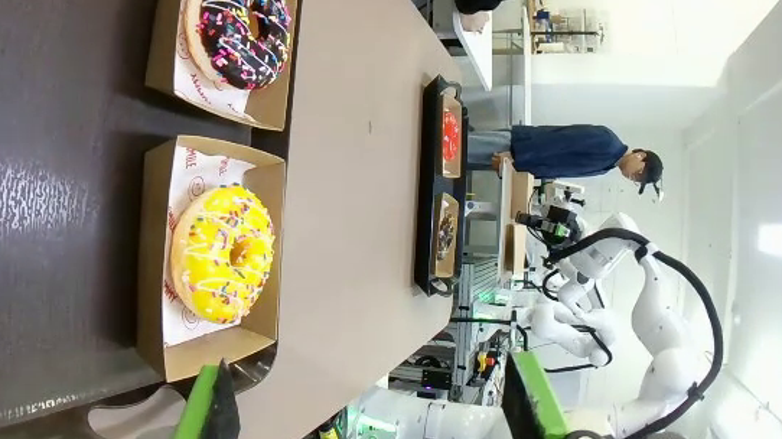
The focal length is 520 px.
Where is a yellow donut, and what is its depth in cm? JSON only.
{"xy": [222, 236], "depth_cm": 32.2}
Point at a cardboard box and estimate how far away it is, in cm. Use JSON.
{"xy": [181, 360], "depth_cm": 30.7}
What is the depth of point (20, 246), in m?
0.21
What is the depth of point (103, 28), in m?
0.26
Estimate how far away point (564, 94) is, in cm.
466.2
